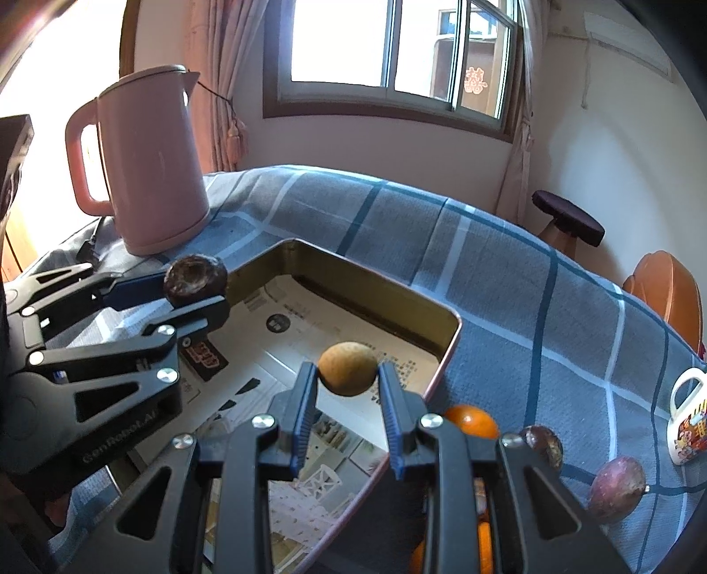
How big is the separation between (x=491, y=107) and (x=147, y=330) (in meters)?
2.321

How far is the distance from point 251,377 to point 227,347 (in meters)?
0.031

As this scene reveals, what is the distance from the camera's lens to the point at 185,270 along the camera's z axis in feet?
0.432

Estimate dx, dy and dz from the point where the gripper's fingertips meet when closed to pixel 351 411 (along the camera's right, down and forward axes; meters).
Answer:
(0.002, 0.030, 0.025)

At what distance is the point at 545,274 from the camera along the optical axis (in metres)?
0.210

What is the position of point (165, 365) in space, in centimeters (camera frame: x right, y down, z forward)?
(-6.9, 2.4, 8.4)

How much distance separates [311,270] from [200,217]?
200 mm

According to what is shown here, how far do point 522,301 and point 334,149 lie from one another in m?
1.095

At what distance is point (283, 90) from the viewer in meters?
0.815

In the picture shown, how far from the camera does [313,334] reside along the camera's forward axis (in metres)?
0.199

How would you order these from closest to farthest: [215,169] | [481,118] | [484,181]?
[215,169] < [481,118] < [484,181]

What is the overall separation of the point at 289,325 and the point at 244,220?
0.171m

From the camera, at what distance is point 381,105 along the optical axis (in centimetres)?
100.3

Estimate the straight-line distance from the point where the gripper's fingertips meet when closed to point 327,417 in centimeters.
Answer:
4.0

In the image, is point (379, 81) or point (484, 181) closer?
point (379, 81)

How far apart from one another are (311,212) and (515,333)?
0.241 meters

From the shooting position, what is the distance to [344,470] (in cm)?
12.7

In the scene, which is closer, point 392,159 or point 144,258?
point 144,258

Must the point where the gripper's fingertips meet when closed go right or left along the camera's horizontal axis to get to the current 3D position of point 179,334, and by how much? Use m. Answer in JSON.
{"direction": "left", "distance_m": 0.076}

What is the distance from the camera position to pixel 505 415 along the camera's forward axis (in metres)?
0.153

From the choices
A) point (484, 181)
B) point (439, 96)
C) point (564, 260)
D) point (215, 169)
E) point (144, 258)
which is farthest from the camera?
point (484, 181)

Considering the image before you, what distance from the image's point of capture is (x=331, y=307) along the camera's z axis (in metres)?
0.220

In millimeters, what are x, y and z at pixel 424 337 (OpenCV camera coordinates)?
(57, 26, 187)

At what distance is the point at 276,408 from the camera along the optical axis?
0.084m

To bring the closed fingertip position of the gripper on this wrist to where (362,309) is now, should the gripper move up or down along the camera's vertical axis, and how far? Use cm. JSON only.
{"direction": "up", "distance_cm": 3.0}

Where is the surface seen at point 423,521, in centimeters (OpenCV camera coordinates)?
(4.2, 11.8, 10.5)

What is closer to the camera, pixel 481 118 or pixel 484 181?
pixel 481 118
